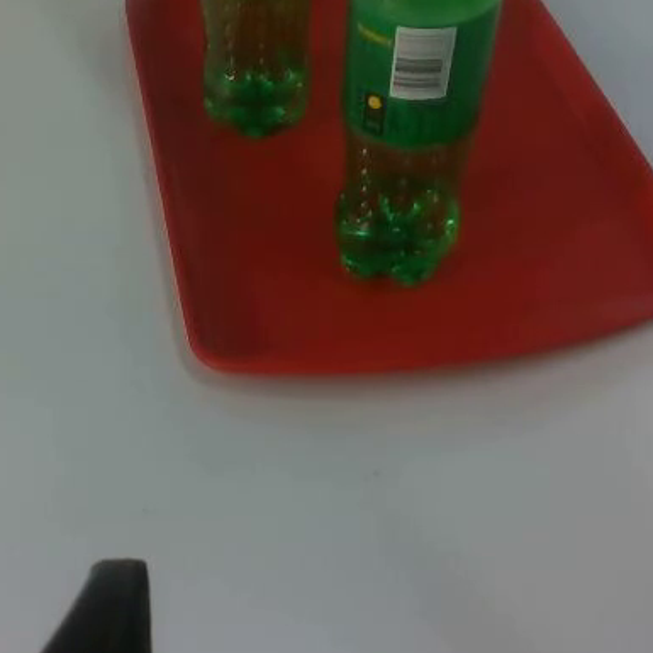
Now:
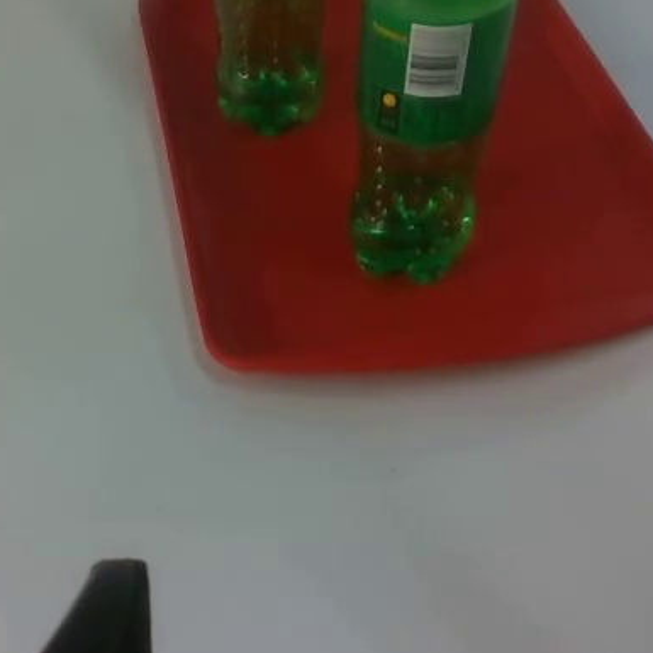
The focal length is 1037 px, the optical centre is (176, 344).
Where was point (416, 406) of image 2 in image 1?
[401, 408]
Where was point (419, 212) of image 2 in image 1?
[404, 214]
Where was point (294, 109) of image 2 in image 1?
[280, 111]
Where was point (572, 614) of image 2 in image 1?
[556, 616]
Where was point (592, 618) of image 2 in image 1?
[576, 619]
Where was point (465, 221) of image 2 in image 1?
[449, 223]
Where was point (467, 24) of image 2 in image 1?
[451, 27]
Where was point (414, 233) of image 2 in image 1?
[399, 235]
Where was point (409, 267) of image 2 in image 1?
[395, 269]
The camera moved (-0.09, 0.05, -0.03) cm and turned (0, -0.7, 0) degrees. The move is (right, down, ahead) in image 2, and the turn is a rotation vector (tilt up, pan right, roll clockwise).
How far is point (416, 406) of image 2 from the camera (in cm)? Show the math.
Same point in image 1: (401, 408)
Lens distortion: small
With the camera's turn undone = (401, 408) rotated by (0, 0.7, 0) degrees = (414, 408)
Shift in x = 414 - 416 = -2 px, too small to triangulate
Depth ~ 48.1 cm
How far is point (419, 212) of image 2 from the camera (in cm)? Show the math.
Same point in image 1: (404, 214)
Lens distortion: small
With the camera's turn undone = (404, 214) rotated by (0, 0.7, 0) degrees = (417, 214)
Shift in x = 417 - 419 = -2 px, too small to triangulate
Depth ~ 49.9 cm
